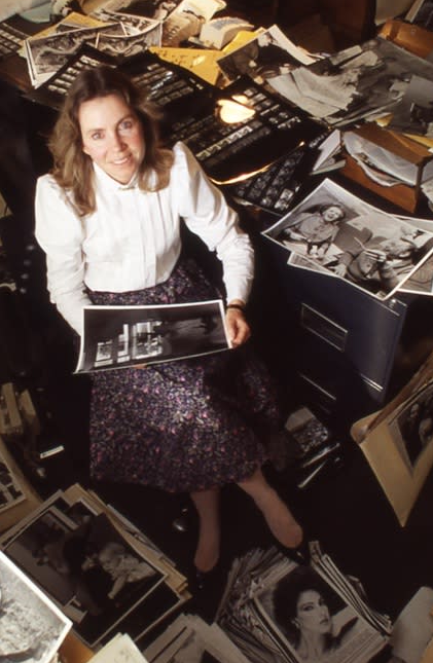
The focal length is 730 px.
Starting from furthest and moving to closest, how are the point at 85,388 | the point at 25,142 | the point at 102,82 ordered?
1. the point at 25,142
2. the point at 85,388
3. the point at 102,82

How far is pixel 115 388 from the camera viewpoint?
1803 mm

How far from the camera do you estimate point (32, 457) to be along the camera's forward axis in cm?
215

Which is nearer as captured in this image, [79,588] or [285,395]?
[79,588]

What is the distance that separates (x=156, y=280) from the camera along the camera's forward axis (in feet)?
6.25

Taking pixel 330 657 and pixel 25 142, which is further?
pixel 25 142

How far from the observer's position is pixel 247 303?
192cm

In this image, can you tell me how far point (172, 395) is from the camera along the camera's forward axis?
175 cm

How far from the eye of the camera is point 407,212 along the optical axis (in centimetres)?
189

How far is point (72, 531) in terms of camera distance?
1868 millimetres

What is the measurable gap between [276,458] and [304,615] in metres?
0.42

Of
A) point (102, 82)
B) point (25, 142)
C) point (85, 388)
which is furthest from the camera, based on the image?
point (25, 142)

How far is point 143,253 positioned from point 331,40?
1.62m

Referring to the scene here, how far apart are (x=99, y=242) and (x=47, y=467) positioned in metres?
0.76

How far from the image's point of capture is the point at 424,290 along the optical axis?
1.70 meters

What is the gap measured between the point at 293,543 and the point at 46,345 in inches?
33.2

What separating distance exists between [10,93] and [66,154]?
658 mm

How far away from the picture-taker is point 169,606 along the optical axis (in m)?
1.82

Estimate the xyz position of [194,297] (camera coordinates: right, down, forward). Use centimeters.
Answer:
(-6, -9, 192)

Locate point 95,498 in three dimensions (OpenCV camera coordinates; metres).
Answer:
(-0.33, 0.45, 1.93)

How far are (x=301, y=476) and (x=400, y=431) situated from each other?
340mm

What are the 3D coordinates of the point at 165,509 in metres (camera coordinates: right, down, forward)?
(-0.15, 0.52, 2.10)

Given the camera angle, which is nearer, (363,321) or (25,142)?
(363,321)
